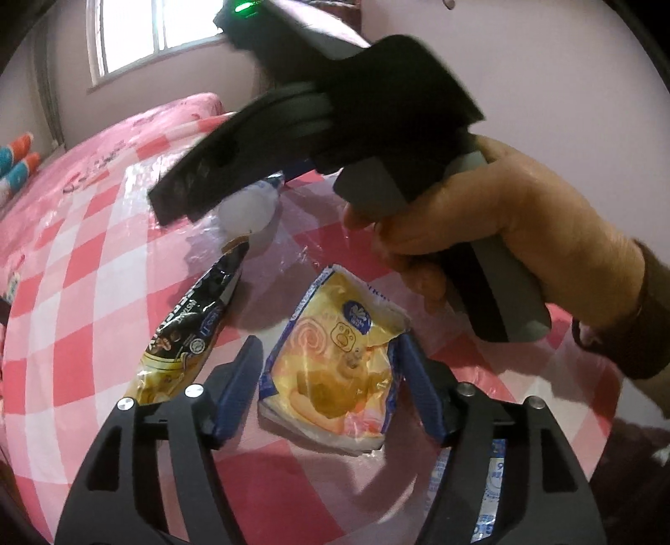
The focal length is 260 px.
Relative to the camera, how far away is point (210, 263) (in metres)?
0.16

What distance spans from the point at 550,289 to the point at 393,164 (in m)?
0.08

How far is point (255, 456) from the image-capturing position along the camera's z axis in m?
0.09

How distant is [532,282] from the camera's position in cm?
8.4

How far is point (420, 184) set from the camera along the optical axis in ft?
0.27

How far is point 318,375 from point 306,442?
3.6cm

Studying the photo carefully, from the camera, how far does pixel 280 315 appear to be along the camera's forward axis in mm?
139

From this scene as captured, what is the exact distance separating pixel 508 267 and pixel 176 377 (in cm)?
15.9

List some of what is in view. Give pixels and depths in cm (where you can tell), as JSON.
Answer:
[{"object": "bottle", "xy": [248, 207], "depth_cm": 16.5}, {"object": "yellow snack wrapper", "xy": [335, 364], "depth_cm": 9.9}, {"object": "red-and-white checked tablecloth", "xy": [75, 268]}]

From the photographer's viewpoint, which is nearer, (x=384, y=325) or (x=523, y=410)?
(x=523, y=410)

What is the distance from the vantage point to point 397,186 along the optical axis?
8.6cm

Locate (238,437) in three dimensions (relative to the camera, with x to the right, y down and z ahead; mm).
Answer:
(-43, 76, 96)

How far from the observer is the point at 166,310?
13.6cm

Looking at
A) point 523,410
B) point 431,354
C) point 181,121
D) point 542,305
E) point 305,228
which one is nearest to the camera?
point 523,410

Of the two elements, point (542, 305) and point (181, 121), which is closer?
point (542, 305)

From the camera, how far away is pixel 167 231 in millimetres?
182

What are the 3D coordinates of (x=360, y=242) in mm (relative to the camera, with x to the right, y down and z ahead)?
(20, -22, 176)

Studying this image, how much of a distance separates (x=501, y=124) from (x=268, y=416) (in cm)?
82.8
